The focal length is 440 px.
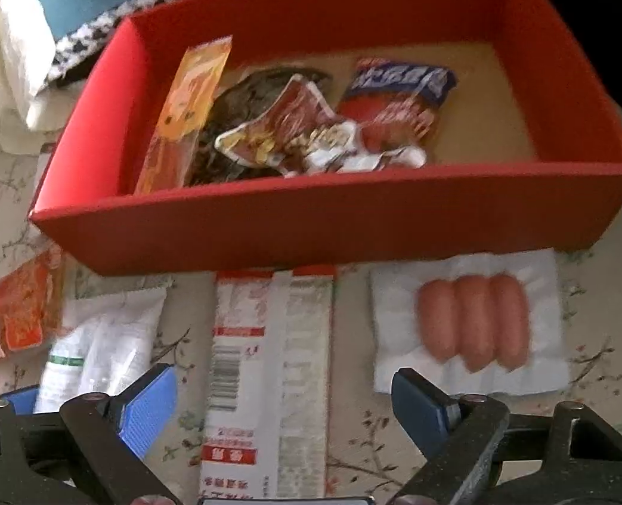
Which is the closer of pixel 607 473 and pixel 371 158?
pixel 607 473

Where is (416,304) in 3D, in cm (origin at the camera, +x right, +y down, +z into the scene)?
(5.0, 2.4, 20.5)

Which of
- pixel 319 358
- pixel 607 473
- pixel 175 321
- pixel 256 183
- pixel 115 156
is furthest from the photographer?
pixel 115 156

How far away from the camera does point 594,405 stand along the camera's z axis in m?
0.173

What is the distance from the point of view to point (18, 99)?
0.270 metres

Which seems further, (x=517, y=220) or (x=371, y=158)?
(x=371, y=158)

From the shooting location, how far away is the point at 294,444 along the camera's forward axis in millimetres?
184

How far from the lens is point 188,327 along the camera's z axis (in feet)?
0.746

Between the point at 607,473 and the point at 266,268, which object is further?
the point at 266,268

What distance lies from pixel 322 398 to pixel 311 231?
75 mm

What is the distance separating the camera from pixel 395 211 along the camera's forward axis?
18.3cm

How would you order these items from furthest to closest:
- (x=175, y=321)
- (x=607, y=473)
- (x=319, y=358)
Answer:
1. (x=175, y=321)
2. (x=319, y=358)
3. (x=607, y=473)

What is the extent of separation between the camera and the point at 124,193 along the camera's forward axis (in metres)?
0.273

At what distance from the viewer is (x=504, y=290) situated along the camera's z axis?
192 mm

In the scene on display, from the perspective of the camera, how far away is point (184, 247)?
0.215 metres

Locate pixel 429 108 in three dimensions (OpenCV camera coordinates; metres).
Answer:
(0.067, -0.082, 0.237)

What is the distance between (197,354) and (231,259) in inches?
2.06

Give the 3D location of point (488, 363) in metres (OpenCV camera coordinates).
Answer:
(0.081, 0.050, 0.187)

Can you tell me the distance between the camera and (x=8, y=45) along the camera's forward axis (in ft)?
0.778

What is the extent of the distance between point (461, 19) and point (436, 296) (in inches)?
8.16

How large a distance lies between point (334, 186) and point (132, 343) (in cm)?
12.9

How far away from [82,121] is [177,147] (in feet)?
0.207

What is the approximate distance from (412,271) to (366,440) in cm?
8.4
